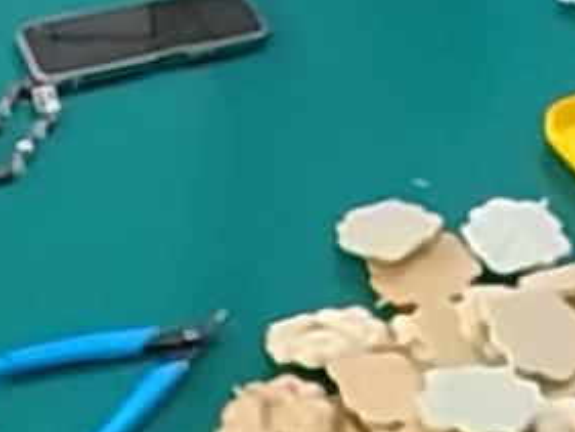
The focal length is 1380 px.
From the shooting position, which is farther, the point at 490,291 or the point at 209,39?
the point at 209,39

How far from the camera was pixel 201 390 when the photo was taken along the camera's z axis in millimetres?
711

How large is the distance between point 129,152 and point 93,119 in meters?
0.04

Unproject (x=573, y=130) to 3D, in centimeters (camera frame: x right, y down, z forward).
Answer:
(18.0, -5.4, 86.6)

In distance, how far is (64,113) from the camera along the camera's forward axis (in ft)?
2.98

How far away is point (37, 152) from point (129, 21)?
15.9 cm

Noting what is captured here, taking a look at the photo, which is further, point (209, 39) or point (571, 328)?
point (209, 39)

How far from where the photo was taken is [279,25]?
0.99m

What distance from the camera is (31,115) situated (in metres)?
0.90

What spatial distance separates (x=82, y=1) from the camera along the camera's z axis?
1006 millimetres

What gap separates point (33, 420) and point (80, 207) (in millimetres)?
180

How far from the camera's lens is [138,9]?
999mm

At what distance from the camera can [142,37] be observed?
97.8 cm

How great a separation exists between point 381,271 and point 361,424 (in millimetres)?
125

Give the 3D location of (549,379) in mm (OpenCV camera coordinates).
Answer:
(128, 80, 676)

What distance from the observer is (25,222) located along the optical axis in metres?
0.83

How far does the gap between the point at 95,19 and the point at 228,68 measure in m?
0.11

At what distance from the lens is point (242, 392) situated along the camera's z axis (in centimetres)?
70.3

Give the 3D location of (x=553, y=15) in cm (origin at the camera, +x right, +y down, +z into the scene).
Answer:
(19.4, -14.6, 99.9)

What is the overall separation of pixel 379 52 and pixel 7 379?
1.234 ft
